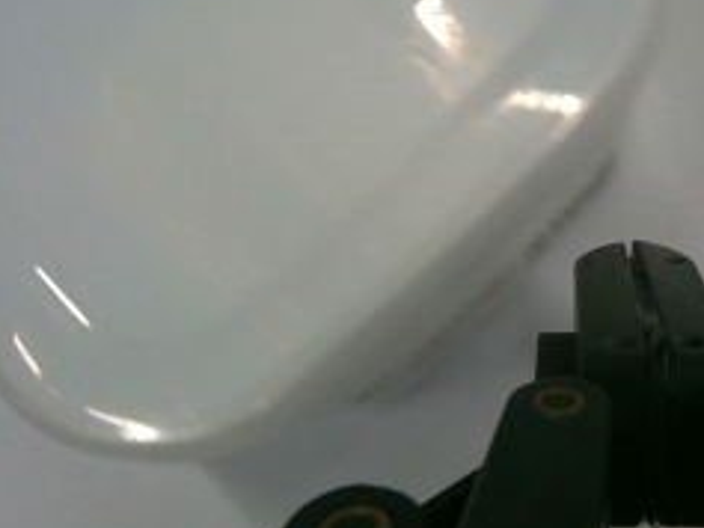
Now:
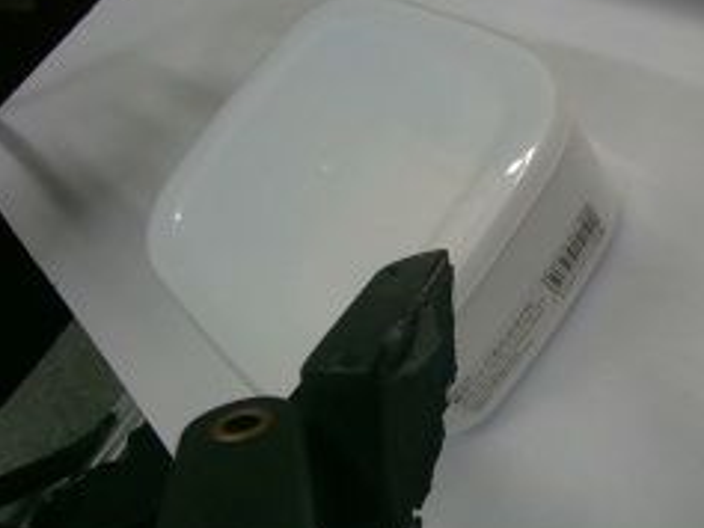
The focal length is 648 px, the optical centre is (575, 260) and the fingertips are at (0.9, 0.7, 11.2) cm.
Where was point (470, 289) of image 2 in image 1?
[453, 273]
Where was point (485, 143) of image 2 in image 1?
[510, 39]
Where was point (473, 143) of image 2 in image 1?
[485, 29]
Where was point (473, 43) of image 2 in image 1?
out of view
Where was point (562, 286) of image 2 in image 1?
[541, 251]
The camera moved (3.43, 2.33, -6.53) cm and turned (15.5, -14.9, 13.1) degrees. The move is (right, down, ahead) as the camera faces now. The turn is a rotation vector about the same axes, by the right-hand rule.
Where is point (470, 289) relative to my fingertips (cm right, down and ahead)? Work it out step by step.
In image 1: (453, 273)
Lens distortion: small
Without the rotation = (453, 273) rotated by (-15.5, 14.9, -13.1) degrees = (648, 461)
Shift in x = 648 - 470 = 178 px
Pixels from centre = 648 - 575 = 73 px
Depth = (focal length × move right - pixels from centre × move ahead) / shift = (648 × 3.43 - 73 × (-6.53)) / 178 = (2222.64 - (-476.69)) / 178 = 2699.33 / 178 = 15.2 cm
Right of the camera = (x - centre x) × depth / focal length = (470 - 575) × 15.2 / 648 = -2.5 cm
Down from the camera = (y - centre y) × depth / focal length = (289 - 260) × 15.2 / 648 = 0.7 cm
From the fingertips = (right, down, depth) - fingertips = (-2.5, 0.7, 15.2) - (0.9, 0.7, 11.2) = (-3.4, 0.0, 4.0) cm
If I closed now, would that point be between the fingertips? no
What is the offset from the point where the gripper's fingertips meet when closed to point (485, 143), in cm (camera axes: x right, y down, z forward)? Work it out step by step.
In image 1: (510, 39)
Lens distortion: small
Without the rotation = (510, 39) rotated by (-15.5, 14.9, -13.1) degrees = (651, 222)
Shift in x = 651 - 485 = 166 px
Pixels from centre = 651 - 575 = 76 px
Depth = (focal length × move right - pixels from centre × move ahead) / shift = (648 × 3.43 - 76 × (-6.53)) / 166 = (2222.64 - (-496.28)) / 166 = 2718.92 / 166 = 16.4 cm
Right of the camera = (x - centre x) × depth / focal length = (485 - 575) × 16.4 / 648 = -2.3 cm
Down from the camera = (y - centre y) × depth / focal length = (143 - 260) × 16.4 / 648 = -3.0 cm
From the fingertips = (right, down, depth) - fingertips = (-2.3, -3.0, 16.4) - (0.9, 0.7, 11.2) = (-3.2, -3.7, 5.2) cm
If I closed now, would that point be between the fingertips? no
